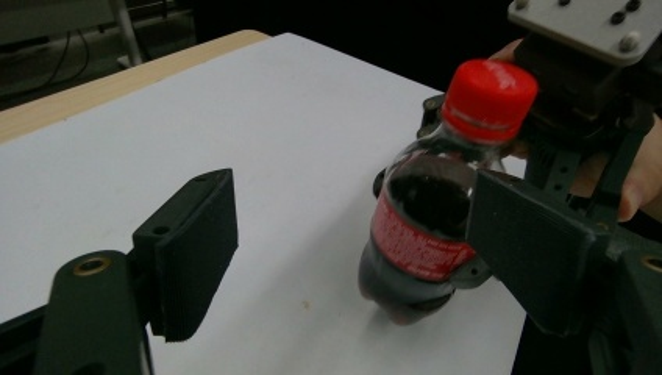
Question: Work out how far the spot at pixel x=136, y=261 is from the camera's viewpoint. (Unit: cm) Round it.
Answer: 7 cm

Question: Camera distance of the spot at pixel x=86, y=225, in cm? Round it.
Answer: 28 cm

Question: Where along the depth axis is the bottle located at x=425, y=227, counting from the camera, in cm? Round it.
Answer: 15 cm

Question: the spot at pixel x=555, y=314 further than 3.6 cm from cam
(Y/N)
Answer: Y

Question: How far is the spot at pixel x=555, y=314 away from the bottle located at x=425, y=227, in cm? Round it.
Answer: 8 cm

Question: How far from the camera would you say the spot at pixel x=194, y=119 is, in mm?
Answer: 403 mm

